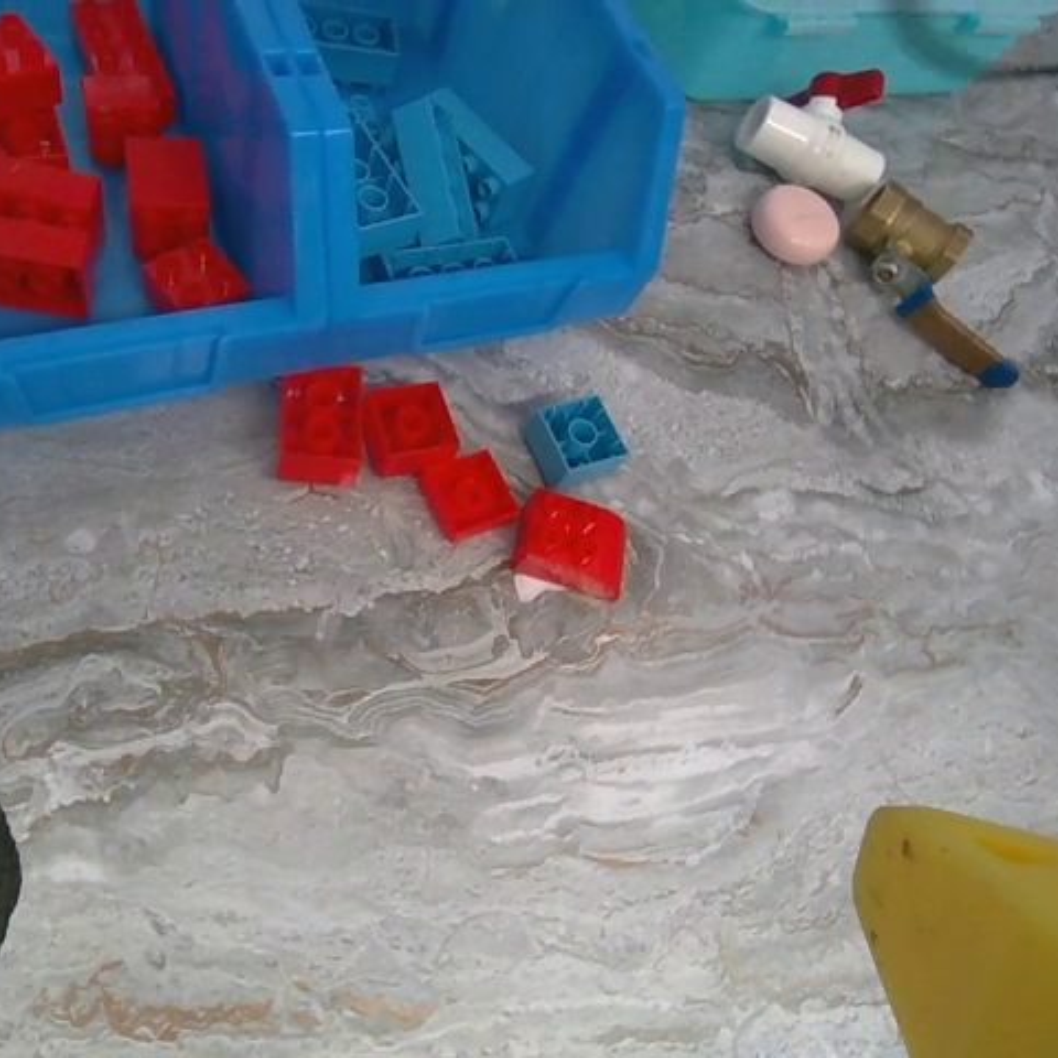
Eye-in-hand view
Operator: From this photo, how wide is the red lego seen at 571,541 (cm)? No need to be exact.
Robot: 5 cm
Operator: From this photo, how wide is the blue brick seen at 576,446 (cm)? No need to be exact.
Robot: 4 cm
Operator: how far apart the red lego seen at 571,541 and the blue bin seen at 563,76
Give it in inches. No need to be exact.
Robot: Around 8 in, point to point.
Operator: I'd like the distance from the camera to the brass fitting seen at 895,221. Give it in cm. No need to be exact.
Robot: The depth is 47 cm.
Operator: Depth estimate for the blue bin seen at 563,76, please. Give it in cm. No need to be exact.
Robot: Close to 39 cm.
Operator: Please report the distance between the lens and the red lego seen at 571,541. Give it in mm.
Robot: Somewhere near 351 mm.
